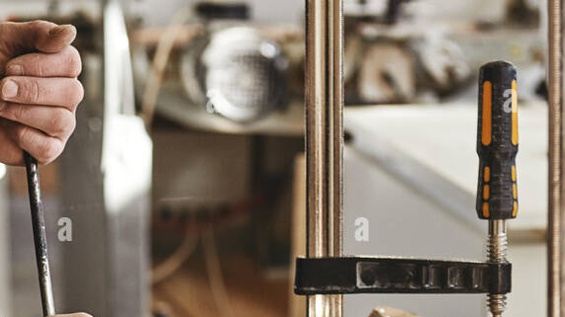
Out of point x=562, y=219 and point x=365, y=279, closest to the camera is point x=562, y=219.
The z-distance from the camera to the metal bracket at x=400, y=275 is 144 cm.
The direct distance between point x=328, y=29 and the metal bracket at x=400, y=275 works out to 18 cm.
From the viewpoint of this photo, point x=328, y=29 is 142 cm away.
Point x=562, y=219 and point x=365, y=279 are 25 cm apart.
